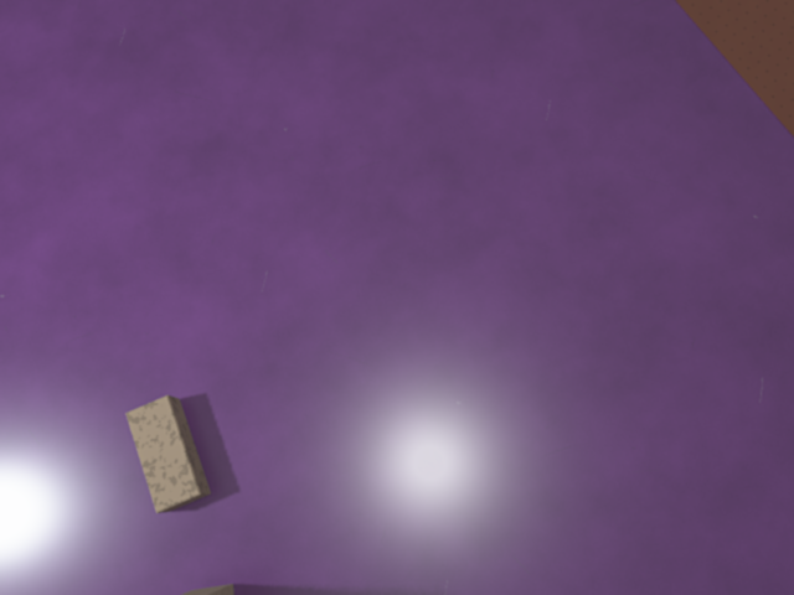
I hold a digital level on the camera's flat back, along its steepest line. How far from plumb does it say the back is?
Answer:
~75°
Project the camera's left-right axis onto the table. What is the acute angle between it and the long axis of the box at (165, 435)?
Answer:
~67°
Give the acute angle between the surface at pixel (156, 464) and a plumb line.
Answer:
~90°
